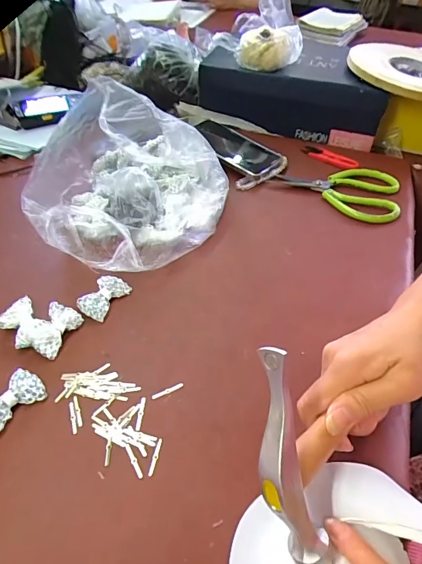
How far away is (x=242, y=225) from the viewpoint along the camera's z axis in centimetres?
53.8

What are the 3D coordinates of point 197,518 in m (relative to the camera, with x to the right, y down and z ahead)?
(-0.010, 0.174, 0.291)

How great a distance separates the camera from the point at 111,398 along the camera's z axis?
0.355 meters

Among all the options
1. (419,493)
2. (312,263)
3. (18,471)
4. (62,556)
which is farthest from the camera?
(312,263)

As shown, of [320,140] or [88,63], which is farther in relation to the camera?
[88,63]

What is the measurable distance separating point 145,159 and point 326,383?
0.334m

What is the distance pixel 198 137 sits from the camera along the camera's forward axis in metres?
0.516

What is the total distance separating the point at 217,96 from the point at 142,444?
0.634 metres

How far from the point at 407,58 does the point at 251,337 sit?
59.4 cm

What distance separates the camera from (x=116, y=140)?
482mm

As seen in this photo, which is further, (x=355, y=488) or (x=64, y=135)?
(x=64, y=135)

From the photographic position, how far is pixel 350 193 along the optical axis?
57.7 centimetres

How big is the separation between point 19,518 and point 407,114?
0.733 meters

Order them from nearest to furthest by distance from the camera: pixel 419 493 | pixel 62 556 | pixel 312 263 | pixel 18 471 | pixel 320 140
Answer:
pixel 62 556, pixel 18 471, pixel 419 493, pixel 312 263, pixel 320 140

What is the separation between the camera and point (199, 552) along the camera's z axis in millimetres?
277

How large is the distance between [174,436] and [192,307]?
5.76 inches

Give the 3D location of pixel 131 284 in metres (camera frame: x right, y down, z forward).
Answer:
(-0.091, 0.003, 0.449)

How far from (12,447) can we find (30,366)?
7.7 cm

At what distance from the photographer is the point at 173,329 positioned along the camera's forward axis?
418 mm

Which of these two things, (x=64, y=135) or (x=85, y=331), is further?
(x=64, y=135)

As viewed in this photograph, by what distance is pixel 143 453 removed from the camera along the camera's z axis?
0.322 metres

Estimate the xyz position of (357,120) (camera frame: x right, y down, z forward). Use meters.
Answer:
(0.244, -0.268, 0.659)

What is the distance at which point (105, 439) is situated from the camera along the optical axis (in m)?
0.329
